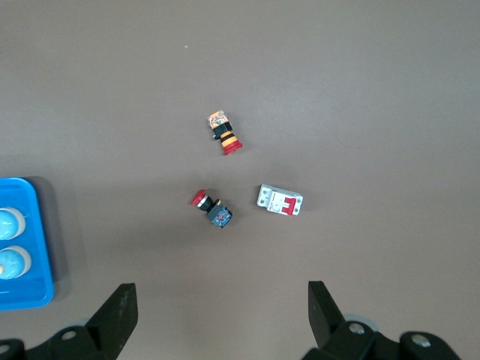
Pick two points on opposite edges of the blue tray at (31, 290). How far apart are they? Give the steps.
Actual span ≈ 25.2 cm
Edges: (26, 307), (27, 181)
Span in the image = √((27 − 26)² + (307 − 181)²) = 126 px
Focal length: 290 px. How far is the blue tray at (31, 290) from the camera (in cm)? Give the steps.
Depth = focal length × actual span / span in the image = 290 × 25.2 / 126 = 58.0 cm
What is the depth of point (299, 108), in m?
0.548
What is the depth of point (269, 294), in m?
0.599
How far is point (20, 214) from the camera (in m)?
0.573
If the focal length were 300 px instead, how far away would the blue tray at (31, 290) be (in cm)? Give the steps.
Depth = focal length × actual span / span in the image = 300 × 25.2 / 126 = 60.0 cm
